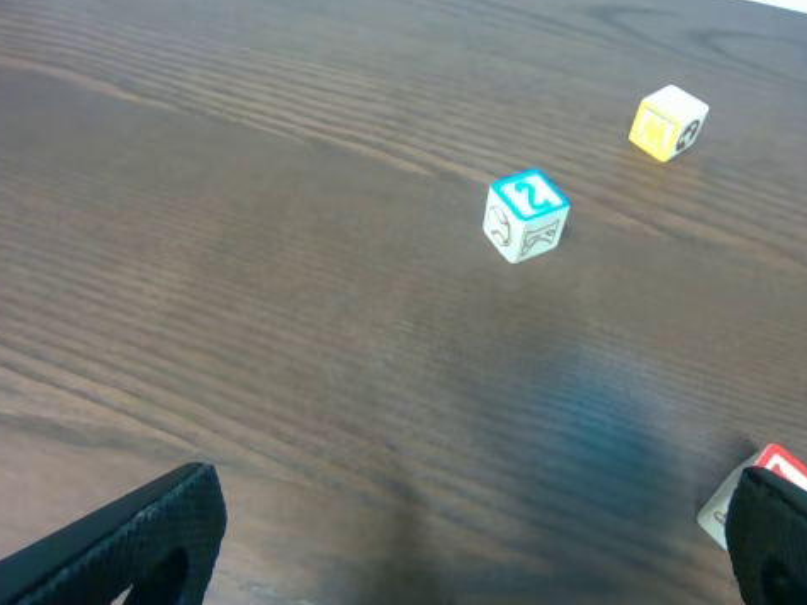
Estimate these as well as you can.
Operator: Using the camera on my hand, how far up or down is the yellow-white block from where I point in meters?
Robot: Up 0.022 meters.
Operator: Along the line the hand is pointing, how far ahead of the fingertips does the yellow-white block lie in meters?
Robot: 0.268 meters.
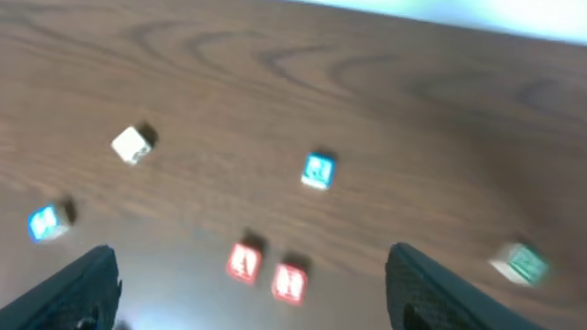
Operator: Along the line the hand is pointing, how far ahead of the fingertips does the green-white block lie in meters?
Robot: 0.234 meters.
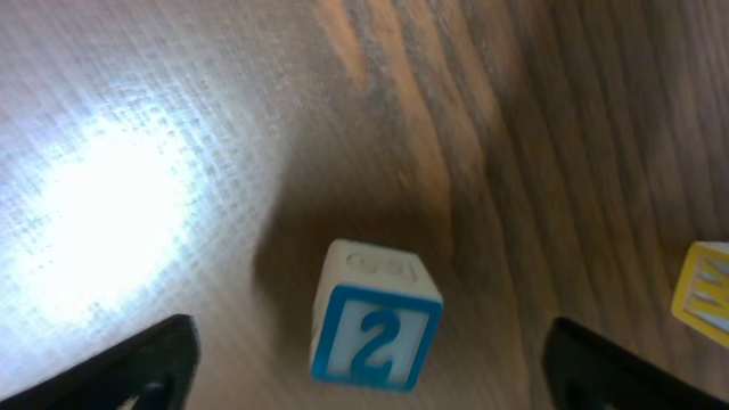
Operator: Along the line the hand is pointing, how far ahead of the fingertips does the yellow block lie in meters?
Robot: 0.033 meters.
